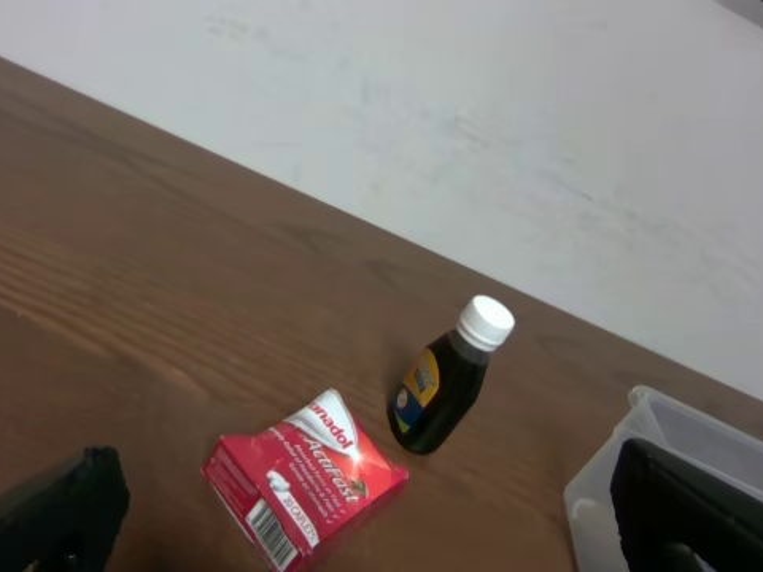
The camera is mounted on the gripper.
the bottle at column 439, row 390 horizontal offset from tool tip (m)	0.052 to the right
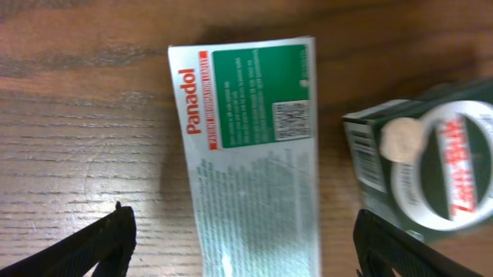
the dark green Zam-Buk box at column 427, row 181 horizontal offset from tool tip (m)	0.075 to the right
